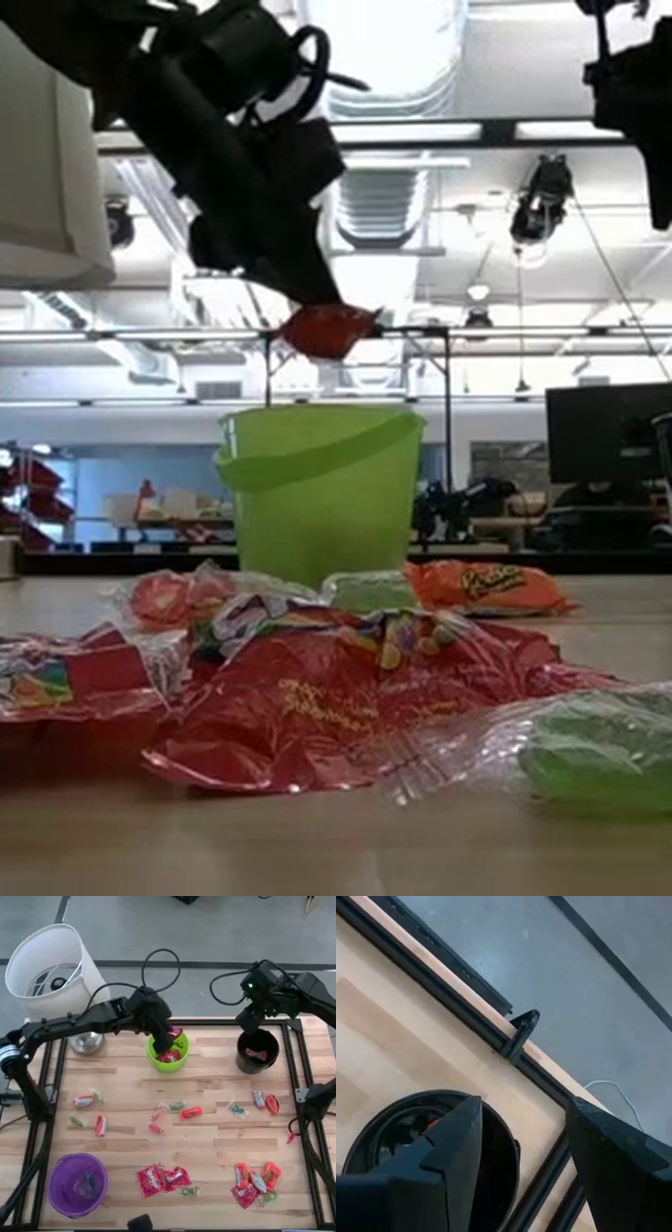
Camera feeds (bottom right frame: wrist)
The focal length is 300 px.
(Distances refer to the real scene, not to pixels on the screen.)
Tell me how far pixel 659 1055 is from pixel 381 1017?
1623 mm

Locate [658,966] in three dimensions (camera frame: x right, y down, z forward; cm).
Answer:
(88.0, -55.5, 171.2)

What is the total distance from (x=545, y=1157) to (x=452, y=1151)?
14.51 inches

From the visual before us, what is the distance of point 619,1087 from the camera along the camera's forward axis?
4.966ft

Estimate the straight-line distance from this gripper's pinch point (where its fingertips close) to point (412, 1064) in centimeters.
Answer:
28.2

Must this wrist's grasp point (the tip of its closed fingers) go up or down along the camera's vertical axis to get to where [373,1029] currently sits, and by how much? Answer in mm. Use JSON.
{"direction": "up", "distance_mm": 58}

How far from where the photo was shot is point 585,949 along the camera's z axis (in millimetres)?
1530

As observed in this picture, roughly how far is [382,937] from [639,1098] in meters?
1.506

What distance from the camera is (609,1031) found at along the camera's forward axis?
1530 mm

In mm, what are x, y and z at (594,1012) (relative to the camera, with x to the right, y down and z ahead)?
(448, -254, 1507)

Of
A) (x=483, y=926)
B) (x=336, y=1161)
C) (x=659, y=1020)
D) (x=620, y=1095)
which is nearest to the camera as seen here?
(x=336, y=1161)

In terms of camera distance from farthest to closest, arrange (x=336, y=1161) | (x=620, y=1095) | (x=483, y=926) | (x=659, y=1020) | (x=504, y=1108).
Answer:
(x=659, y=1020), (x=620, y=1095), (x=483, y=926), (x=504, y=1108), (x=336, y=1161)

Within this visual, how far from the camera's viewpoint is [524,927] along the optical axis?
1.411 meters

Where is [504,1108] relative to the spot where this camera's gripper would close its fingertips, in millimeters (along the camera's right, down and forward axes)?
(-10, 40, 290)

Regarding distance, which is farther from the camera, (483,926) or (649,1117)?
(649,1117)

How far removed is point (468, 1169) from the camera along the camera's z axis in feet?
0.259

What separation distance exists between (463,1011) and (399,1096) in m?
0.129

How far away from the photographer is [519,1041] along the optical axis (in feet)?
1.244

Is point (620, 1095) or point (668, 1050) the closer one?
point (620, 1095)

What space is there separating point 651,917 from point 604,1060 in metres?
0.937

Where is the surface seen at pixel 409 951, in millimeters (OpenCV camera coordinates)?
(-113, -135, 360)

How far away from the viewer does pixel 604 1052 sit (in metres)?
1.502

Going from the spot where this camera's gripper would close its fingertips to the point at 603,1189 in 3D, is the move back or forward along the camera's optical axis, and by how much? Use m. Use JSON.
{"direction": "back", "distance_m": 0.030}

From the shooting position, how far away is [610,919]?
63.55 inches

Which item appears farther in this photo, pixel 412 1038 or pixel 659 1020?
pixel 659 1020

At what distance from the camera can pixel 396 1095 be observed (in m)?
0.353

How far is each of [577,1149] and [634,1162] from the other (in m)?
0.032
